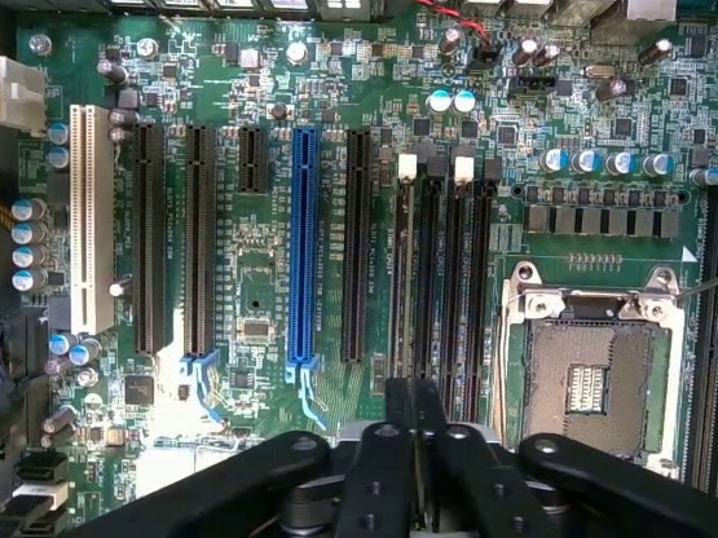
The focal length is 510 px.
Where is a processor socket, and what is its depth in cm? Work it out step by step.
Position in the image: (593, 370)
Edges: (525, 366), (680, 372)
Apparent size = sqrt((680 - 525)**2 + (372 - 366)**2) = 155 px
True size ~ 6.4 cm
Depth = focal length * true size / apparent size = 510 * 6.4 / 155 = 21.1 cm
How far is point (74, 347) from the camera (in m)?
0.198
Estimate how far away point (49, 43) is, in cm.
19.6
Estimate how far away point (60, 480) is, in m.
0.207
